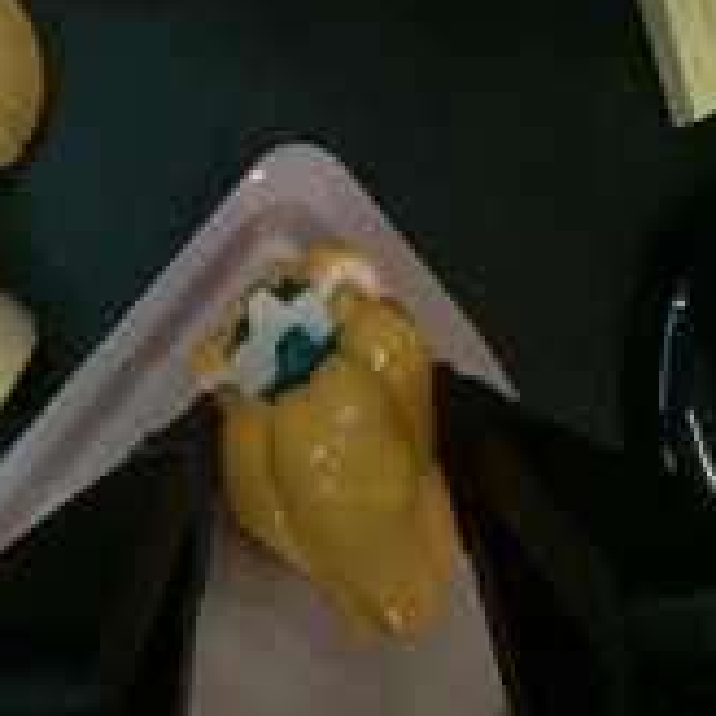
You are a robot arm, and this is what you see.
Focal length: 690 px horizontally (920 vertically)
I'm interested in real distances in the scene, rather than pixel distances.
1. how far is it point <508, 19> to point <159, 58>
They're about 11.8 centimeters apart.
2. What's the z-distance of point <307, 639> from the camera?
It's 20.6 centimeters away.
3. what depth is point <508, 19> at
Approximately 23.2 centimeters.
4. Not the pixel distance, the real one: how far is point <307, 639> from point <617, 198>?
Just about 15.5 centimeters.
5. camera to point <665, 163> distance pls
Depth: 25.3 centimeters.
